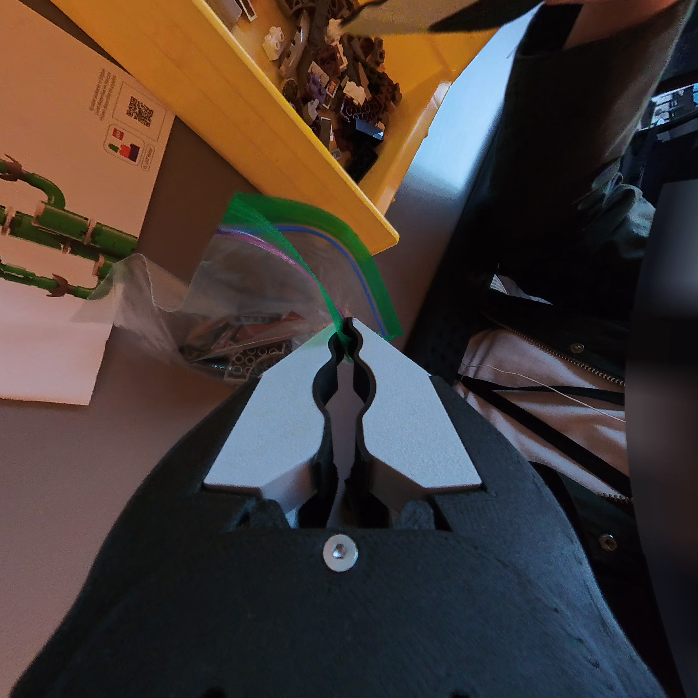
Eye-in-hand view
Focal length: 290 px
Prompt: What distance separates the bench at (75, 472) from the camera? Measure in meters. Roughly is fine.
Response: 0.18 meters.

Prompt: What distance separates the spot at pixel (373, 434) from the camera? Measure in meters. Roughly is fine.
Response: 0.08 meters.

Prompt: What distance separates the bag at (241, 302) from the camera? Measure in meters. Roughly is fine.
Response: 0.14 meters.

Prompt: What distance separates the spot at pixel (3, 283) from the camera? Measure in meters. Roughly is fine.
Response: 0.15 meters.

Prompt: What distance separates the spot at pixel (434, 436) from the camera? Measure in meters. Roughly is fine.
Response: 0.08 meters.

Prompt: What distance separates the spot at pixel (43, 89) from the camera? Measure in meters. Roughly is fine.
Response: 0.15 meters.

